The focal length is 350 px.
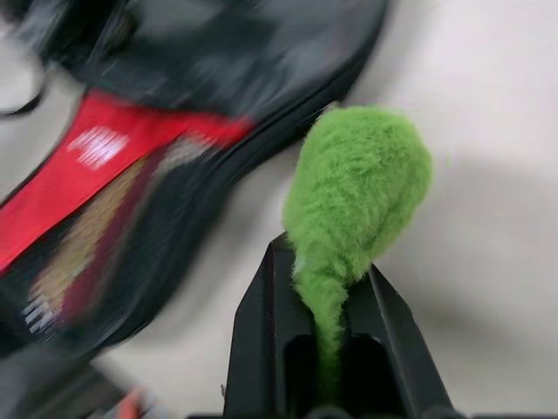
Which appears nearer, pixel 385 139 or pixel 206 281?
pixel 385 139

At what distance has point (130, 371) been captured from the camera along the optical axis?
15.0 centimetres

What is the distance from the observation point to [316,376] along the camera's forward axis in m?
0.06

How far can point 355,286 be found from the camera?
6.7cm

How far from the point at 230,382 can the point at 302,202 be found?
35 millimetres

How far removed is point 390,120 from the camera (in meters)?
0.07

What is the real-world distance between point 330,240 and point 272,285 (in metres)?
0.01

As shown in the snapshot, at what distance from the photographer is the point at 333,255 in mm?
64

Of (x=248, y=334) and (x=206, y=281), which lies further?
(x=206, y=281)

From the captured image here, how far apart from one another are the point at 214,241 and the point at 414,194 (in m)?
0.10

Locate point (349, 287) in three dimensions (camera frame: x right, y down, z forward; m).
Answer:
(0.014, 0.015, 0.066)

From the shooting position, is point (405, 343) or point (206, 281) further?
point (206, 281)

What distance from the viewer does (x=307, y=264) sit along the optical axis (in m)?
0.06

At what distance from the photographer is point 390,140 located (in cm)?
6.7

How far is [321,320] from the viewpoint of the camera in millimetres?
61

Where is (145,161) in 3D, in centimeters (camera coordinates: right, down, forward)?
(-6.1, -2.2, 16.2)

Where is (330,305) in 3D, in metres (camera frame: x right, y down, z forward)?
(0.010, 0.017, 0.061)

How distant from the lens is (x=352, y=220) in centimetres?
6.5

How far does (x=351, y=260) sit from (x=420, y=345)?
18 millimetres
